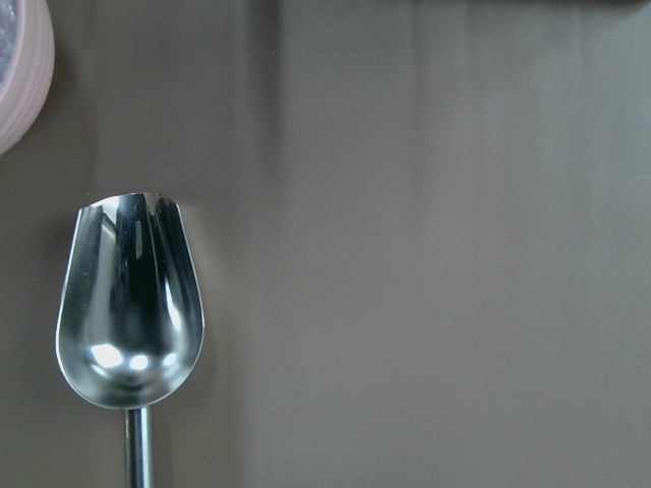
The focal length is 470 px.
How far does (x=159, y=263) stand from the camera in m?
0.33

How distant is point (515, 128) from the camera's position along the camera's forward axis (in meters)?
0.36

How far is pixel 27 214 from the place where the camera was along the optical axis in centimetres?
34.6

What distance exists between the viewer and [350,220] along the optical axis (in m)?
0.35

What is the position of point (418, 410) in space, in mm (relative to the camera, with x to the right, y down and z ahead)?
(70, 128, 358)

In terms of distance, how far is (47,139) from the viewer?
0.35 metres

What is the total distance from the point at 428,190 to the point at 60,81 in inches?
11.19

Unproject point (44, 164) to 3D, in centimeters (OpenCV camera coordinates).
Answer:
(-20.8, -5.8, 34.6)

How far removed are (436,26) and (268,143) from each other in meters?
0.15

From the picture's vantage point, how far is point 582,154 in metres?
0.36

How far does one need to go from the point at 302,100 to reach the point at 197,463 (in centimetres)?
28.4

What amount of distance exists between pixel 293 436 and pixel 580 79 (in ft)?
1.14

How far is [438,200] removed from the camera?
1.170 feet

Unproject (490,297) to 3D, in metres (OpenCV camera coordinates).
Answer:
(0.125, 0.042, 0.359)

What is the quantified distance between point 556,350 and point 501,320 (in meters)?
0.05

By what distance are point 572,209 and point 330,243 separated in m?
0.19

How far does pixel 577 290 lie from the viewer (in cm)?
36.1

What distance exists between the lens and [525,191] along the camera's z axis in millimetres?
359
